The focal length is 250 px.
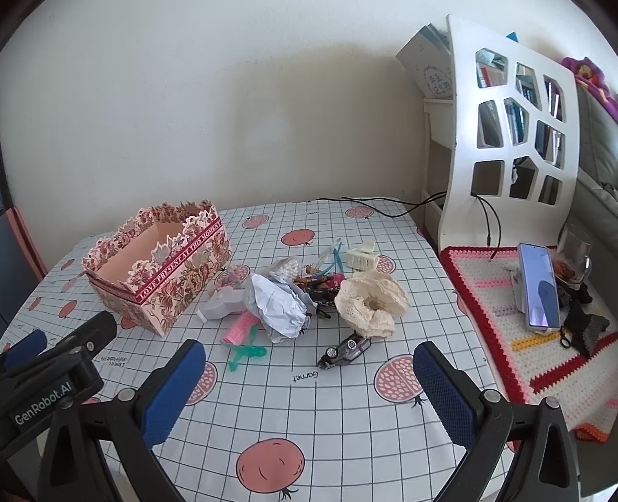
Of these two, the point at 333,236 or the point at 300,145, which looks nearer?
the point at 333,236

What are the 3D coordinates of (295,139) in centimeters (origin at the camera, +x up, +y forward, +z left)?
(31.1, 64.7, 3.7)

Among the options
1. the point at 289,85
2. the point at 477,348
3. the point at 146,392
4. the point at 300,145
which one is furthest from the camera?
the point at 300,145

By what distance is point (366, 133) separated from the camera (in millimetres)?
625

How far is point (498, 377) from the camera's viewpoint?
220mm

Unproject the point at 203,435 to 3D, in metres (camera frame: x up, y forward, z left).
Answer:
(-0.204, 0.206, 0.119)

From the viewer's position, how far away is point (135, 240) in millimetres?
482

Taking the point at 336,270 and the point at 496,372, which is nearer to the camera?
the point at 496,372

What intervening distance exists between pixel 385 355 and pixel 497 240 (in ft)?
1.248

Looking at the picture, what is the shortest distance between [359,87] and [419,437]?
0.727 m

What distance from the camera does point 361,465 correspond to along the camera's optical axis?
0.173m

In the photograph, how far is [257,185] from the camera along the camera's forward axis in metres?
0.726

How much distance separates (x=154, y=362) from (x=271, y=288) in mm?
219

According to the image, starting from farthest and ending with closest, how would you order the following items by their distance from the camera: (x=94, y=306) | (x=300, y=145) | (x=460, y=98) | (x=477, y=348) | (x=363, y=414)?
(x=300, y=145) > (x=94, y=306) > (x=460, y=98) > (x=477, y=348) > (x=363, y=414)

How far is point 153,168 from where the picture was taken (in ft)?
2.274

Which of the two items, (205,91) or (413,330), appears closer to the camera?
(413,330)

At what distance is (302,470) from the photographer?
17.3cm

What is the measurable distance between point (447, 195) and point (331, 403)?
0.393 m

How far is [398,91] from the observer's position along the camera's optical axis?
547 mm

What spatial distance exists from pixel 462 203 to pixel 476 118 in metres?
0.169

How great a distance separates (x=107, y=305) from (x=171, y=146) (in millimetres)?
519

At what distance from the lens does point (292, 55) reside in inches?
20.25

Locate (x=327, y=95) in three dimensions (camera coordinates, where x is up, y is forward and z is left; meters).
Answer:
(0.415, 0.575, -0.049)
